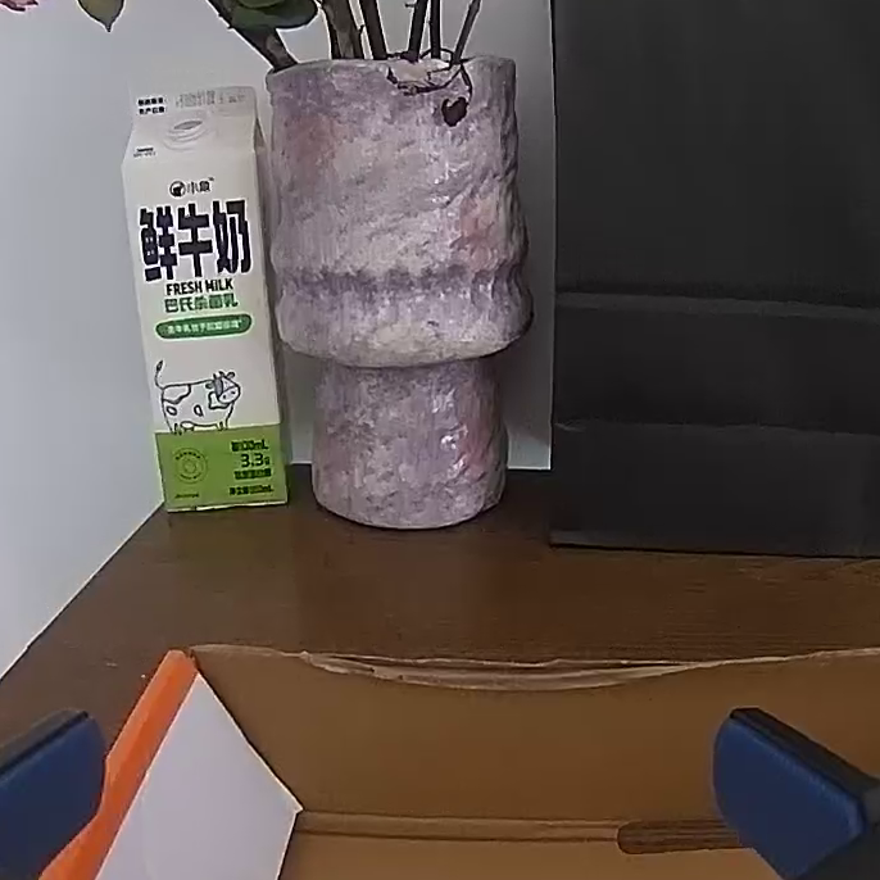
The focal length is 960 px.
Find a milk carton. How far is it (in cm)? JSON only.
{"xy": [194, 193], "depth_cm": 47.4}
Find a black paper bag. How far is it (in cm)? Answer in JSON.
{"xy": [813, 105], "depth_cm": 39.1}
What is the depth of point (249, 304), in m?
0.498
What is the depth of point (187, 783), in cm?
24.9
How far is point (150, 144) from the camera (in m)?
0.472
